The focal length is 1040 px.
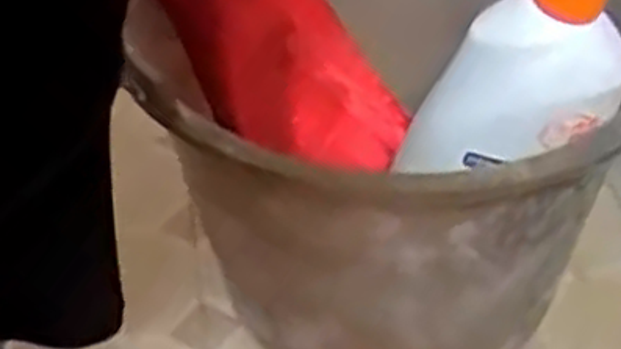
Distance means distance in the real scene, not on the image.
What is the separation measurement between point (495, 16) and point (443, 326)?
0.556 feet

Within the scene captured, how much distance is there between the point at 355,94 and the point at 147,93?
195 mm

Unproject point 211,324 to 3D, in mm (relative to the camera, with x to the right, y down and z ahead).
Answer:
(-60, 92, 642)

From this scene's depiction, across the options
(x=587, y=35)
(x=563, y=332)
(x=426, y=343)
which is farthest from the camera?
(x=563, y=332)

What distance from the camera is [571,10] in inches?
17.58

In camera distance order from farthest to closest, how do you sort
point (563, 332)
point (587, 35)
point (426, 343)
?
point (563, 332) > point (426, 343) > point (587, 35)

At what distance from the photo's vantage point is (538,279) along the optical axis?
54.7cm

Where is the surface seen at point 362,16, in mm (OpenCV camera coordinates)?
(33, -102, 674)

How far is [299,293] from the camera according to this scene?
0.532m

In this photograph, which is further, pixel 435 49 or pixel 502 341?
pixel 435 49

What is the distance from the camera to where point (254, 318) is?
568 mm

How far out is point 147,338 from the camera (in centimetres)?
62.9

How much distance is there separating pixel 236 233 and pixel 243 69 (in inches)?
6.30

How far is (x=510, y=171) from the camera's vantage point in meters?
0.447

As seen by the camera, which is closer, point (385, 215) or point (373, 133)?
point (385, 215)

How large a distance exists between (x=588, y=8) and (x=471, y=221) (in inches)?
4.15

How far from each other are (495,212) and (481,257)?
1.55 inches

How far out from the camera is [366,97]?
2.087 ft

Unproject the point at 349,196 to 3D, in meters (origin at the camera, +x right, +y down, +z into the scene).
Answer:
(0.017, 0.010, 0.462)

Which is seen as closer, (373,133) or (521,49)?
(521,49)

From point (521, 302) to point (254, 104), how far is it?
0.208 meters

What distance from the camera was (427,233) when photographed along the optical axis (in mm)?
469

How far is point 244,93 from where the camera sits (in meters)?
0.651
